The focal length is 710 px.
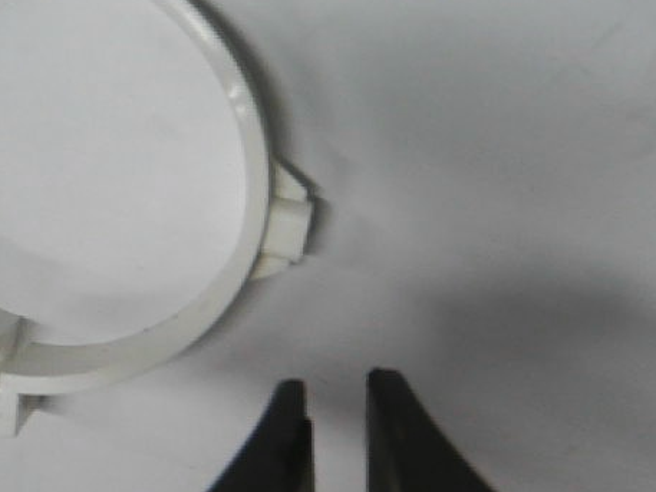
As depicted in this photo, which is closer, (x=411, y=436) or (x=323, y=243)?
(x=411, y=436)

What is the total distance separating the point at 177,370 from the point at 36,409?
44 millimetres

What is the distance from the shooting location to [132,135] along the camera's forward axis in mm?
196

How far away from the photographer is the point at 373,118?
19.6 centimetres

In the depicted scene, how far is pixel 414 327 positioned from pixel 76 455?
0.366 ft

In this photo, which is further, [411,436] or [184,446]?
[184,446]

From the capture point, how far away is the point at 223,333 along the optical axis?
0.212 m

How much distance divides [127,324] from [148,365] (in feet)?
0.048

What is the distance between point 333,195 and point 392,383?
0.322 ft

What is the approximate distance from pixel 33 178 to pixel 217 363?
0.075 m

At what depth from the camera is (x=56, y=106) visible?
0.193 metres

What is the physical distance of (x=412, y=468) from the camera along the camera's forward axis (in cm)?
8.4

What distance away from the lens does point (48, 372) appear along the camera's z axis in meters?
0.198

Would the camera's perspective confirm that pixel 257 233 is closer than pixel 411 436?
No

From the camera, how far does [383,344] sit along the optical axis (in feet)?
0.702

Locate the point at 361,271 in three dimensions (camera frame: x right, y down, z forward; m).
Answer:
(0.010, 0.008, 0.208)

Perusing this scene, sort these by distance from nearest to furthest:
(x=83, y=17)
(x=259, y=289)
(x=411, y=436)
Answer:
(x=411, y=436)
(x=83, y=17)
(x=259, y=289)

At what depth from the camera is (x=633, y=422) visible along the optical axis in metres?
0.223

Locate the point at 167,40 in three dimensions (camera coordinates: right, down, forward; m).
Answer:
(-0.043, -0.055, 0.189)

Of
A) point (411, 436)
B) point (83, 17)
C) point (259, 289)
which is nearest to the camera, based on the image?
point (411, 436)

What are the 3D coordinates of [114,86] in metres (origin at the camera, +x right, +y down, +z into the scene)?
(-0.058, -0.043, 0.192)

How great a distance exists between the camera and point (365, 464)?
0.739 feet

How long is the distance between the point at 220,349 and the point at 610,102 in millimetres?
133
